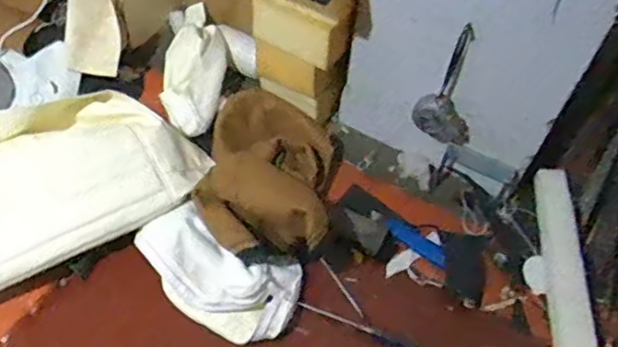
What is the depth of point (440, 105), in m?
0.898
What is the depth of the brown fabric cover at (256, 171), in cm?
97.6
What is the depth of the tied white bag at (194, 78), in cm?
116.8
